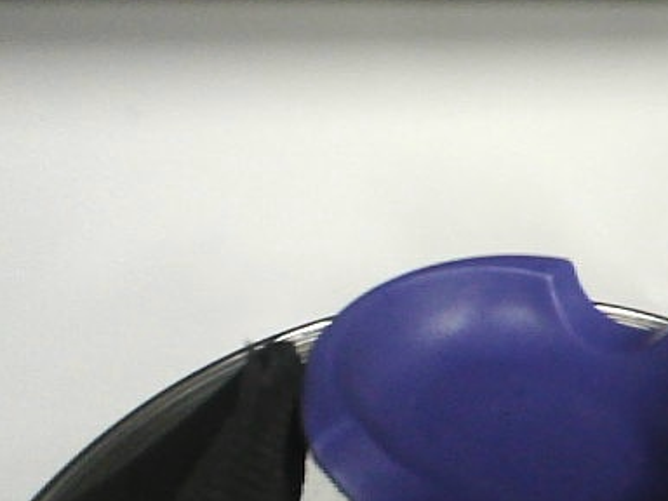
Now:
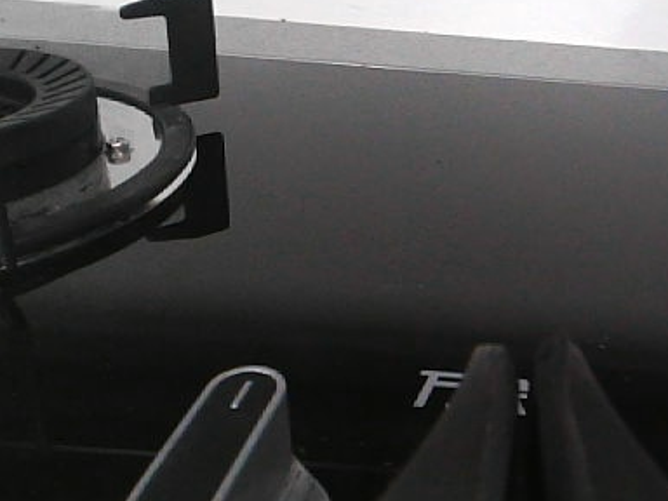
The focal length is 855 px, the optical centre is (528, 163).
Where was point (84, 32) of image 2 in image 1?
out of view
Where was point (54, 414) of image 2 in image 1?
out of view
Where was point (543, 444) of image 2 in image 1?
on the gripper
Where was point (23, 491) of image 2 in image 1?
out of view
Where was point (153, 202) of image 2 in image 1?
out of view
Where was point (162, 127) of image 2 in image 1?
out of view
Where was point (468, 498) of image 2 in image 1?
on the gripper
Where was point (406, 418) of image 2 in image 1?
out of view
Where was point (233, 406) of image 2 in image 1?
out of view
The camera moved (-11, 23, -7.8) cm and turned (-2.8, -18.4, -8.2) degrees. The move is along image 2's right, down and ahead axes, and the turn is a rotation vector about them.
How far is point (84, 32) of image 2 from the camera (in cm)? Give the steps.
Match in image 1: out of view, so can't triangulate
Depth ~ 51.8 cm
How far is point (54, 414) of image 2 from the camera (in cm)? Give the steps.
Match in image 1: out of view, so can't triangulate
Depth ~ 22.3 cm
